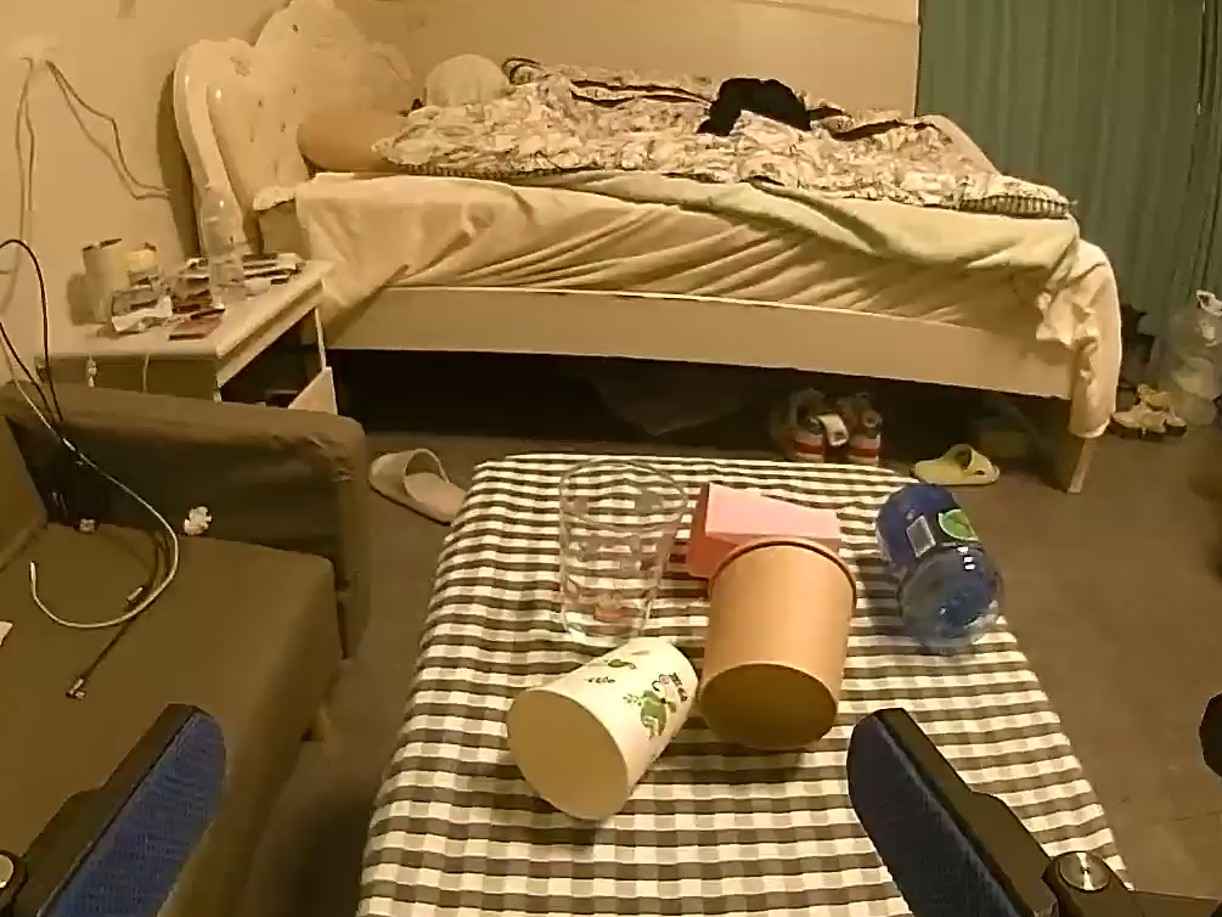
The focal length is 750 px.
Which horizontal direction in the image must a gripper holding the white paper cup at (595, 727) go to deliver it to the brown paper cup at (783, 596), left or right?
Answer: Right
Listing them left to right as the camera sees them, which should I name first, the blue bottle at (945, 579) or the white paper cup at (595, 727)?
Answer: The white paper cup
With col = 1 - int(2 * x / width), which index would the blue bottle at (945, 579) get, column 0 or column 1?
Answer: Column 0
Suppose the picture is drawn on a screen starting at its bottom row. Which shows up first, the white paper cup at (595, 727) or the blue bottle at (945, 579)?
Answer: The white paper cup
